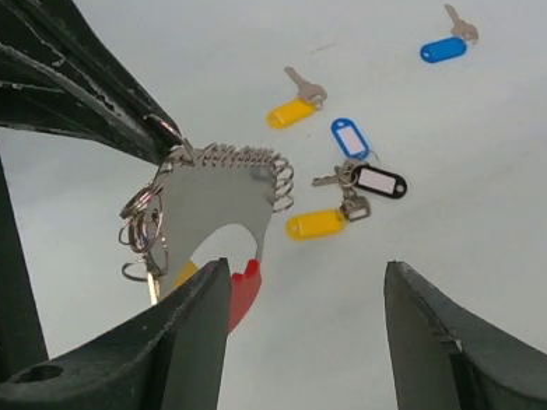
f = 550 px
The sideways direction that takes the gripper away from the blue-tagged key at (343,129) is left.
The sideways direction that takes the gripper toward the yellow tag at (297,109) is left.
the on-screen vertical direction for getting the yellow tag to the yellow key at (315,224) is down
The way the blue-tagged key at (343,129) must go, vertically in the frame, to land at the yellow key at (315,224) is down.
